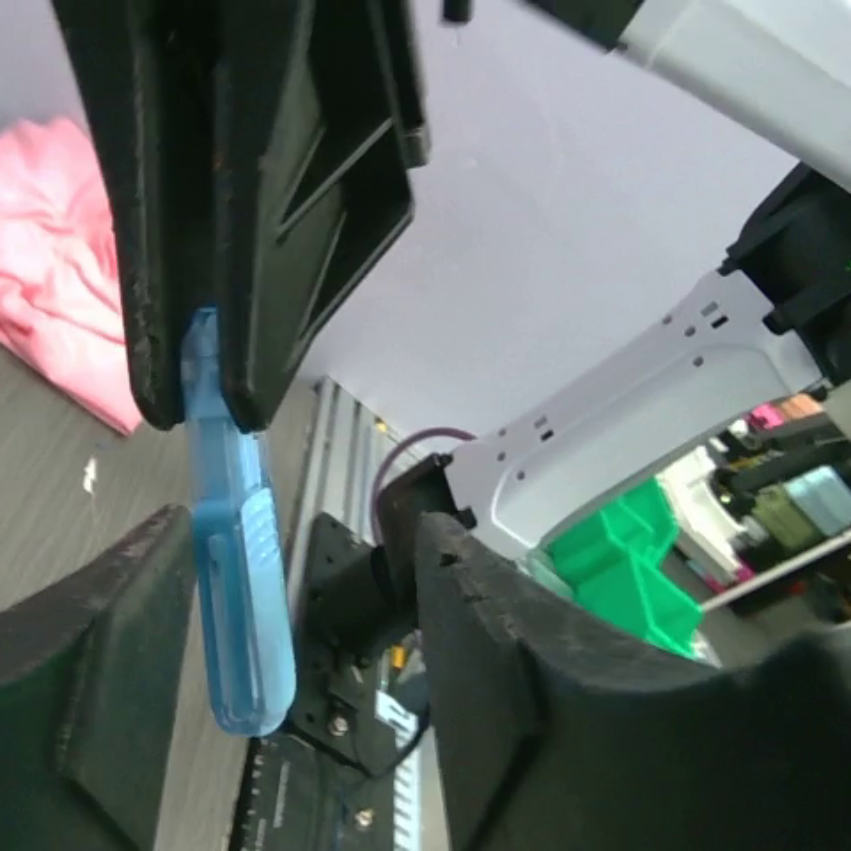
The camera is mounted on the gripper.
Camera view: the light blue pen left or right of the gripper?
left
How much distance separates the camera from the light blue pen (centimeters)? Number only.
14.7
